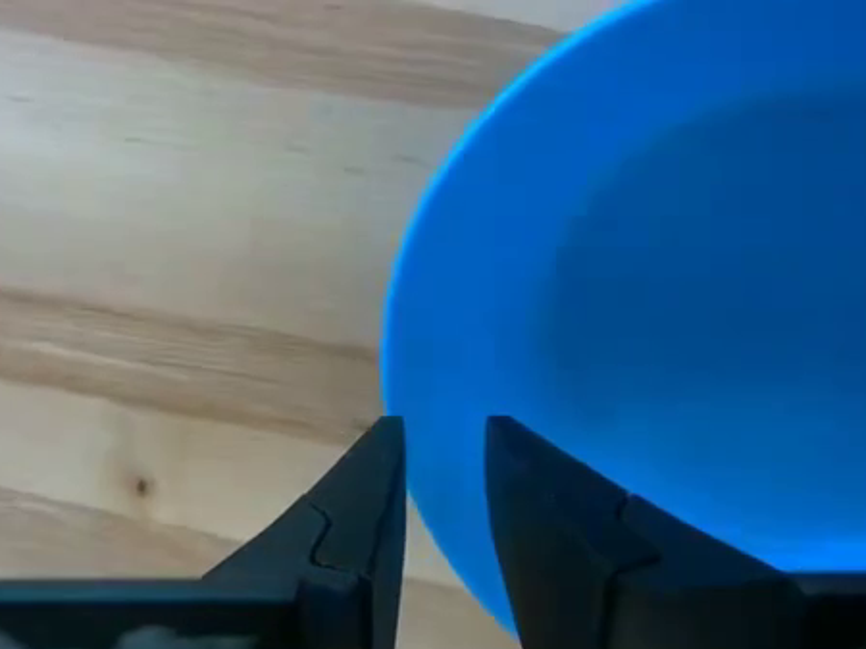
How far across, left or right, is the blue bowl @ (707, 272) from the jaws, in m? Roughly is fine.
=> 0.05 m to the right, approximately.
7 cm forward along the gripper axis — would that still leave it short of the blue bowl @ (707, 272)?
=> No.
